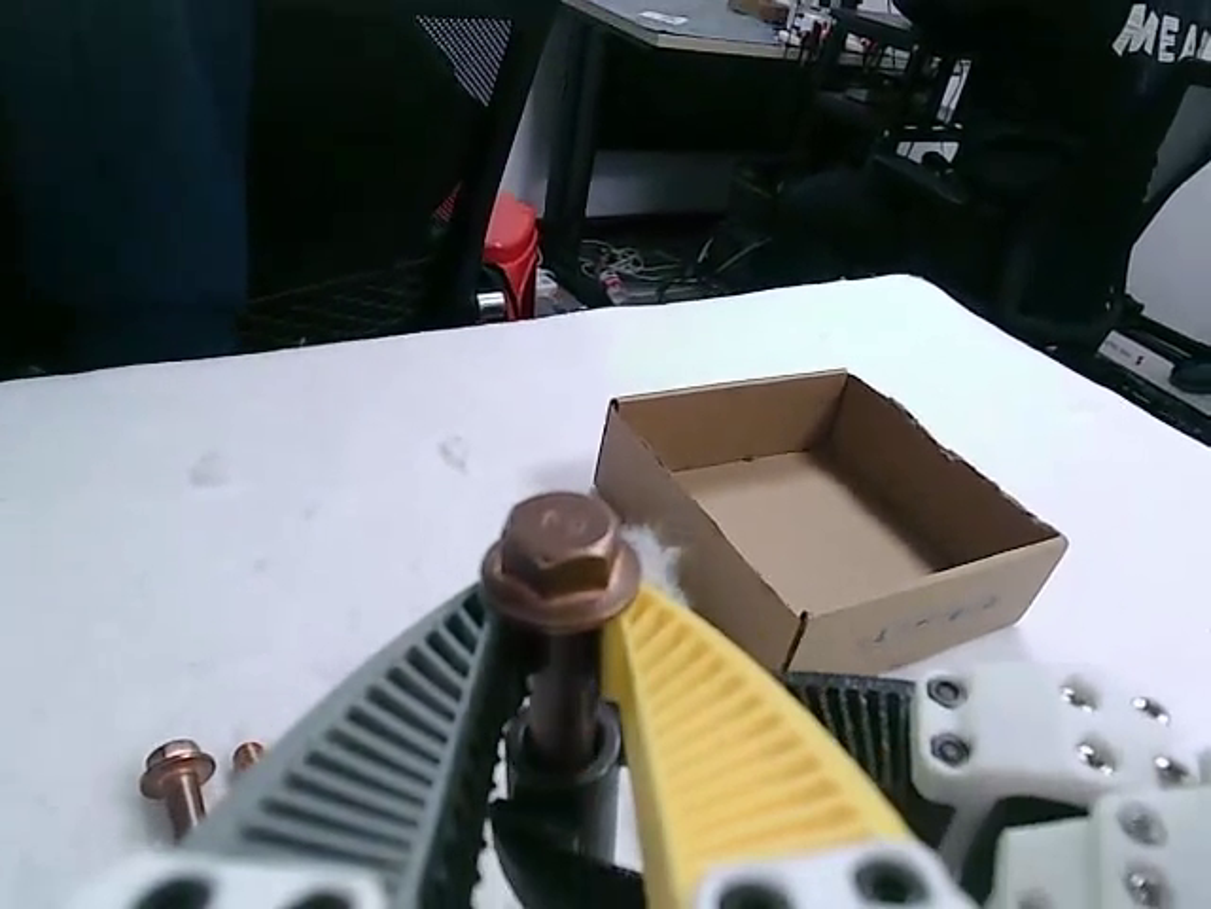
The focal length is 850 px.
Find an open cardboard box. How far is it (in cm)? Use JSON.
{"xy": [909, 588], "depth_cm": 34.4}
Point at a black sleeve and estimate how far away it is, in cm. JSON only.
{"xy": [562, 786], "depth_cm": 13.5}
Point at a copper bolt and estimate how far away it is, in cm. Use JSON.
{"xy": [559, 552], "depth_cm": 11.4}
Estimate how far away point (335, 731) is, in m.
0.092
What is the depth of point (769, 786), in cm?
8.7
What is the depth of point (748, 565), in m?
0.342
